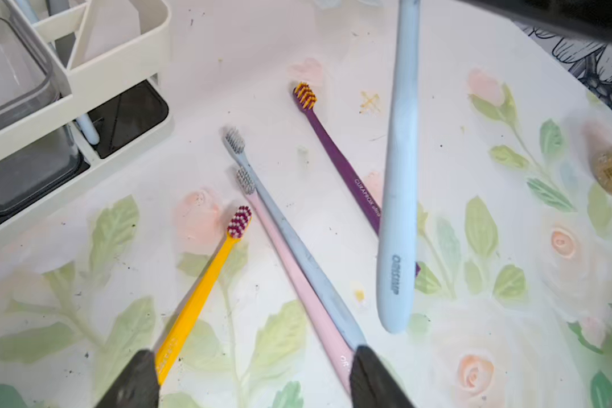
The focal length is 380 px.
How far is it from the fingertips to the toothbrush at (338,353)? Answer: ~19.1 centimeters
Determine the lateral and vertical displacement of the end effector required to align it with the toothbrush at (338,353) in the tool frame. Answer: 5.6 centimeters to the right, 14.3 centimeters down
